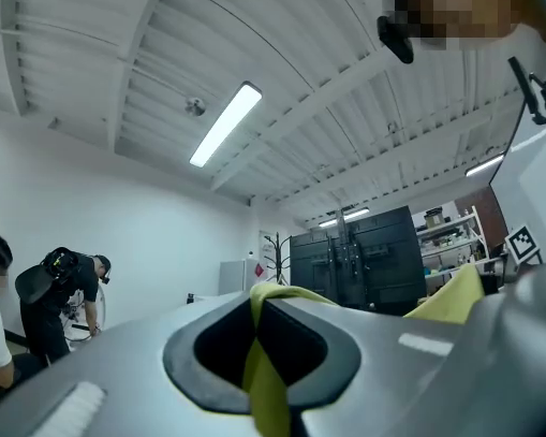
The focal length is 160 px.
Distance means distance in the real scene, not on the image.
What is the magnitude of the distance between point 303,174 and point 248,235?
145.4cm

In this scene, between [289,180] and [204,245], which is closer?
[204,245]

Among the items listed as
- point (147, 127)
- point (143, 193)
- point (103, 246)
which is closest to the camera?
point (103, 246)

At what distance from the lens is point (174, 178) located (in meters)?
2.147

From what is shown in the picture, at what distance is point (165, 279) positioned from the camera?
171.0 cm

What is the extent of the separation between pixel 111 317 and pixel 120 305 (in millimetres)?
181

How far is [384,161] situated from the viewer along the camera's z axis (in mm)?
2175

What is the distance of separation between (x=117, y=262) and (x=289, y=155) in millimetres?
2634

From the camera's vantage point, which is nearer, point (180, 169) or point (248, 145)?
point (248, 145)

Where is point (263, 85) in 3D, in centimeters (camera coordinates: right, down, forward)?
(-5.5, -128.3, 129.5)

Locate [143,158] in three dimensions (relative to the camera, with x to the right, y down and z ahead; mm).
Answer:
(-1869, -888, 1821)

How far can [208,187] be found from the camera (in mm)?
2600

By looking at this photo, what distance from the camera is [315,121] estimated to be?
1736 millimetres

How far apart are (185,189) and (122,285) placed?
1.594m

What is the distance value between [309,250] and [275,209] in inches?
79.57

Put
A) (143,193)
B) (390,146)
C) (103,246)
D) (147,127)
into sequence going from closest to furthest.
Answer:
(103,246) → (147,127) → (143,193) → (390,146)

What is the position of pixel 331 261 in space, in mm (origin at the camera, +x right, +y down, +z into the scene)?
(482, 346, 1282)

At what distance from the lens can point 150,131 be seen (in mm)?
1554

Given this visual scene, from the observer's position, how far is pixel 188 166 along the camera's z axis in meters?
2.282

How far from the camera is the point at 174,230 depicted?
197.2cm

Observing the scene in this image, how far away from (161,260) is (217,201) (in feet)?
4.381

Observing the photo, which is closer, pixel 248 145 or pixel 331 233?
pixel 331 233

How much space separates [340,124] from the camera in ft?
5.772
